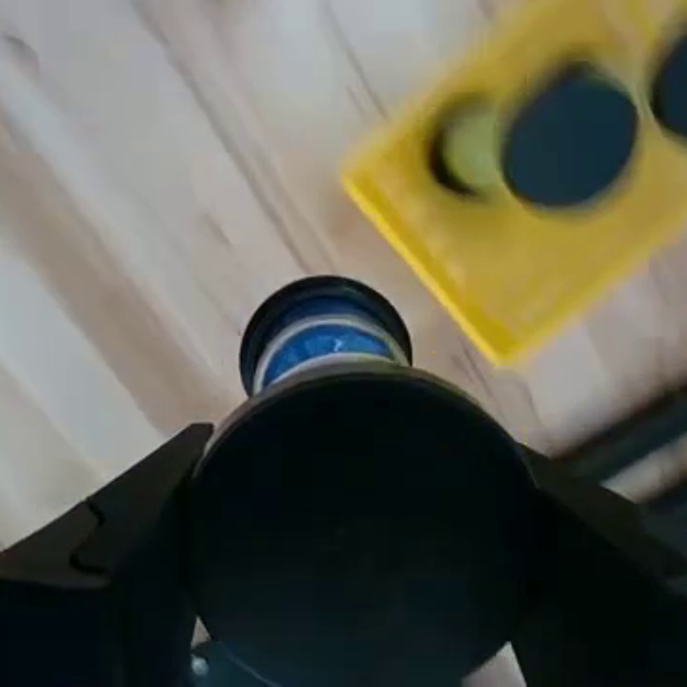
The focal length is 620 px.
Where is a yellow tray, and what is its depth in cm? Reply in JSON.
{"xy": [518, 264], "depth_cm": 31.4}
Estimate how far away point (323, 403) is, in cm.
7.6
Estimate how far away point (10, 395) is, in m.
0.322
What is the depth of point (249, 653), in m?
0.081
